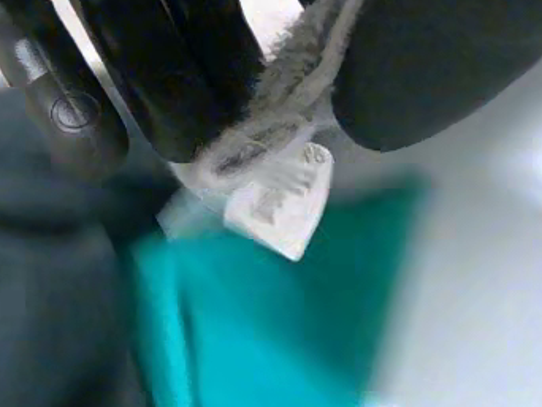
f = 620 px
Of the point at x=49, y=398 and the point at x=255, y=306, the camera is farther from the point at x=255, y=306.
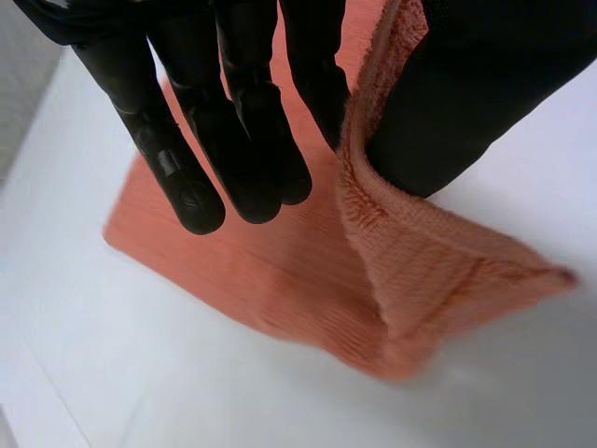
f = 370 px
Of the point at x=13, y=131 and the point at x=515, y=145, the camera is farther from the point at x=13, y=131.
